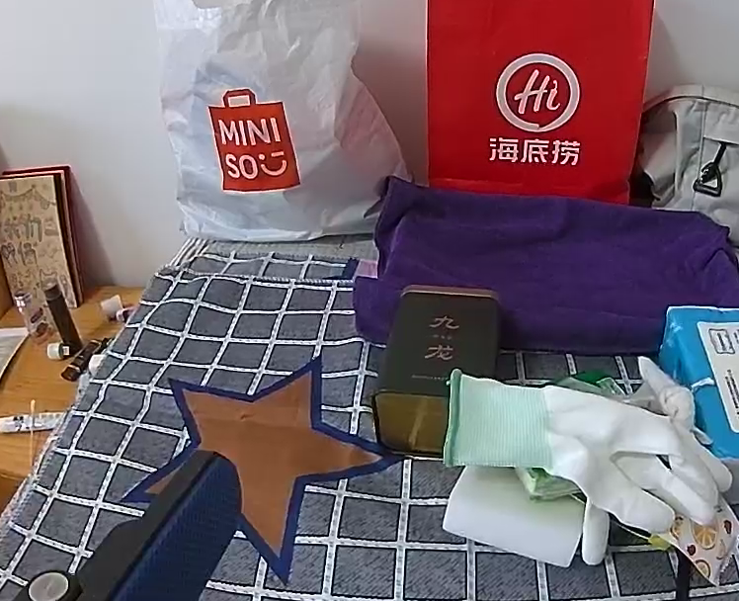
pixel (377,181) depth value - 625 mm.
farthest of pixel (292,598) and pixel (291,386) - Pixel (291,386).
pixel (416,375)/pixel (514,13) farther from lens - Pixel (514,13).
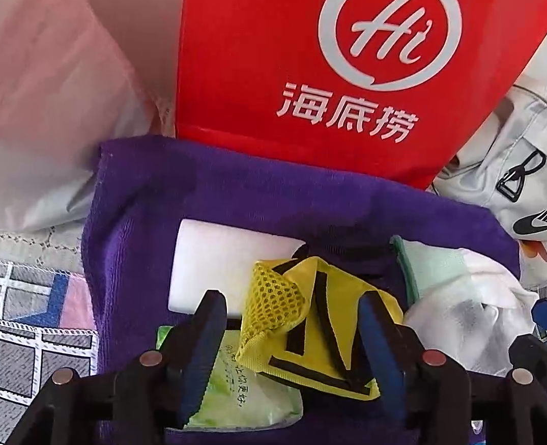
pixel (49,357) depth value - 145 mm.
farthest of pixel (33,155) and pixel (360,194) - Pixel (360,194).
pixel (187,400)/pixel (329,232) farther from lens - Pixel (329,232).
